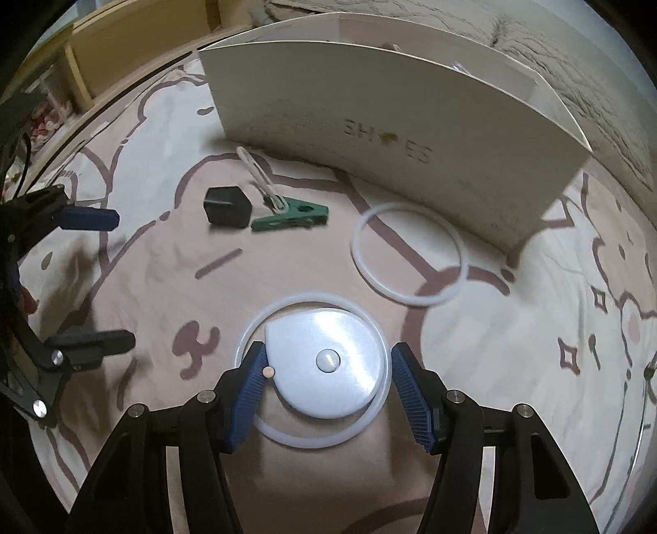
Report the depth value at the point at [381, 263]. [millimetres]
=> Around 156 mm.
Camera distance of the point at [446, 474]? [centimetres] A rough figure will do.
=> Maybe 4 cm.
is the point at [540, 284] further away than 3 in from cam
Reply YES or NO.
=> YES.
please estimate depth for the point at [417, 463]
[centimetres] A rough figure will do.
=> Depth: 10 cm.
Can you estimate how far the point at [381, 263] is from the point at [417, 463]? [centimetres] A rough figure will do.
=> Best guess: 12 cm.
